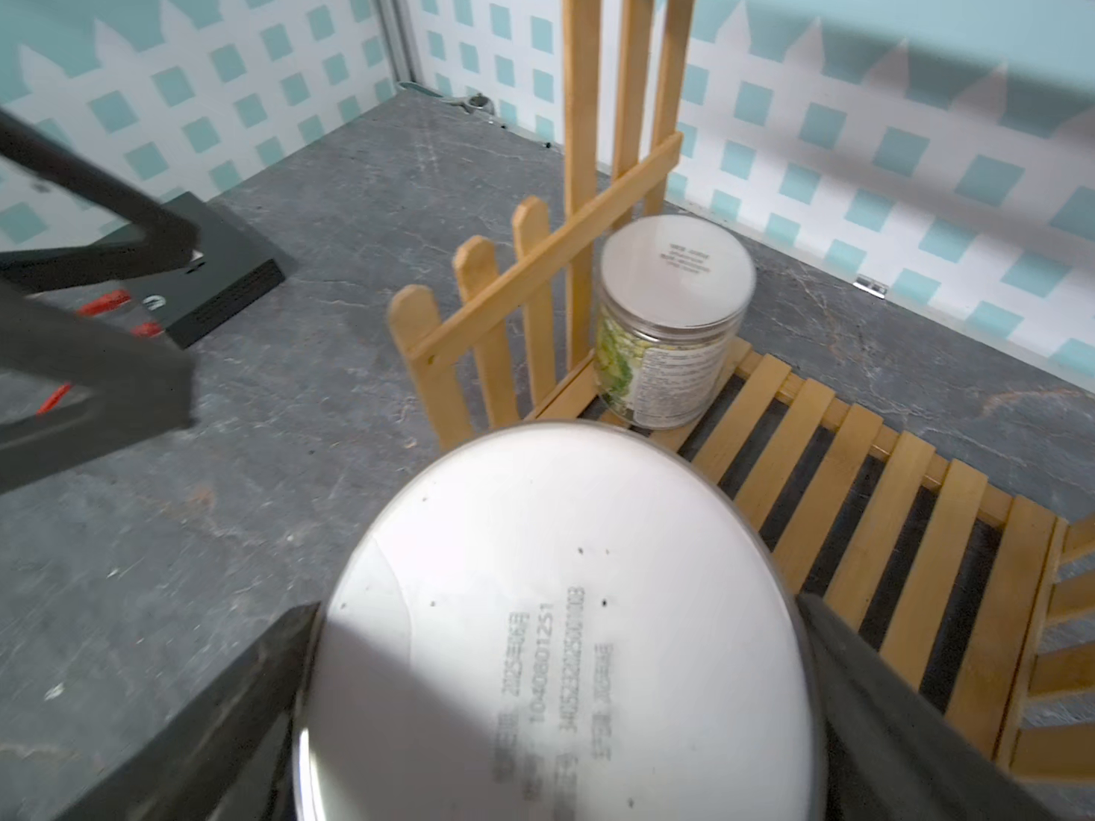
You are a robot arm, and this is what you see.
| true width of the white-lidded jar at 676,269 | 7.5 cm |
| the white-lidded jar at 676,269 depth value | 27.7 cm |
